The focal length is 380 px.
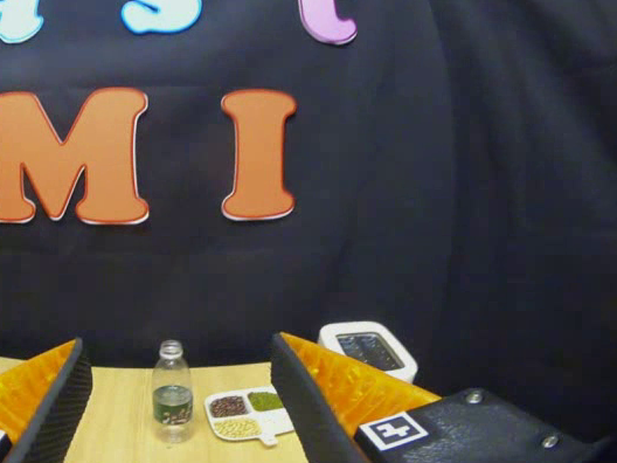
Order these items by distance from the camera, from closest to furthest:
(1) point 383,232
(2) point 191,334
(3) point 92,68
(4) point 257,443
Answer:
(4) point 257,443 → (3) point 92,68 → (2) point 191,334 → (1) point 383,232

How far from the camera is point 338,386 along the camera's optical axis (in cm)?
11.4

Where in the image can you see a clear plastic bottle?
(171, 393)

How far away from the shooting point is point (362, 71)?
87.0 centimetres

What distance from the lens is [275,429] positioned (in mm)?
537

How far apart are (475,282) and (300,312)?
1.537 ft

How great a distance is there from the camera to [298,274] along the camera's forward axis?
2.866 ft

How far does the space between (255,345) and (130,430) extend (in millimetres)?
404

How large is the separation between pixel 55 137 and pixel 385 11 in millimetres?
938

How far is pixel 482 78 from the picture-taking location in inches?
33.13

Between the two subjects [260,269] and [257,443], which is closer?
[257,443]

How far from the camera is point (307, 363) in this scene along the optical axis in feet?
0.43

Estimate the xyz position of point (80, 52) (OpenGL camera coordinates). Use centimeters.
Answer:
(-45.9, 43.4, -60.0)

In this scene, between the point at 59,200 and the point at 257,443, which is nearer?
the point at 257,443

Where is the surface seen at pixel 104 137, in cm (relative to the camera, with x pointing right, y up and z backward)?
(-39.8, 21.1, -64.3)

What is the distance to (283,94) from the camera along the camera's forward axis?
796mm

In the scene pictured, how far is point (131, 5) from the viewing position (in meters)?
0.63

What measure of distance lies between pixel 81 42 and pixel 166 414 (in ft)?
2.71
